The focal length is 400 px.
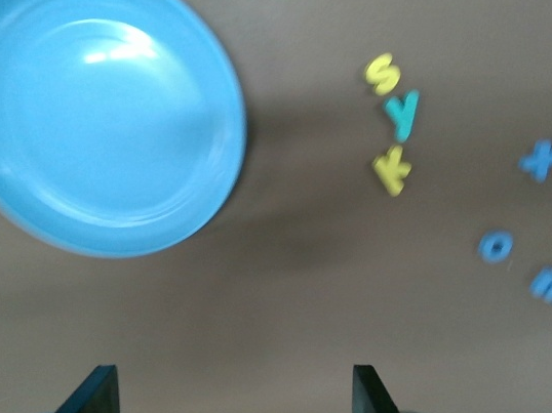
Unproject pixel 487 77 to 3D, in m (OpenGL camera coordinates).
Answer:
(0.156, 0.095, -0.301)

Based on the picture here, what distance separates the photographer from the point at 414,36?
0.288 metres

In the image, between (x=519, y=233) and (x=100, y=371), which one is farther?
(x=519, y=233)

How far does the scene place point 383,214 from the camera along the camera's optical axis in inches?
13.14

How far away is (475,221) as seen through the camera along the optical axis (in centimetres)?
34.1

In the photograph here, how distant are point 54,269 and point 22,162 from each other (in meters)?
0.097

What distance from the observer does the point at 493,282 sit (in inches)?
14.32

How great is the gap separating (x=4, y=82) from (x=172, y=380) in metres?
0.293

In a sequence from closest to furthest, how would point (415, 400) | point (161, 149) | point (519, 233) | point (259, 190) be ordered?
point (161, 149)
point (259, 190)
point (519, 233)
point (415, 400)

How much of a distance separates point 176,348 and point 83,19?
28.0 centimetres

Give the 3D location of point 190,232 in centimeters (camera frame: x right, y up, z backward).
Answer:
(-6.5, -2.0, -30.1)

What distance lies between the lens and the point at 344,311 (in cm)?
36.4

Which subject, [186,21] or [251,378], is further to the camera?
[251,378]

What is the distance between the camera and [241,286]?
348 millimetres

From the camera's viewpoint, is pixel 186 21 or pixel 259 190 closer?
pixel 186 21

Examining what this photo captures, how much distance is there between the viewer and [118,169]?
0.979ft

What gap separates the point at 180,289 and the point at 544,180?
0.319m

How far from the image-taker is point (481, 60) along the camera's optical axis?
0.973 ft

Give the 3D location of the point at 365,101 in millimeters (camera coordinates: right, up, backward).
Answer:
(67, 78, -301)

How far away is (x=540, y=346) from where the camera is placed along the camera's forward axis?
0.394 m

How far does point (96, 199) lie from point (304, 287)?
18.8 cm

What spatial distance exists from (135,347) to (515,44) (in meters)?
0.399

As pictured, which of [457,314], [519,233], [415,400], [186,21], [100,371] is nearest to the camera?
[100,371]
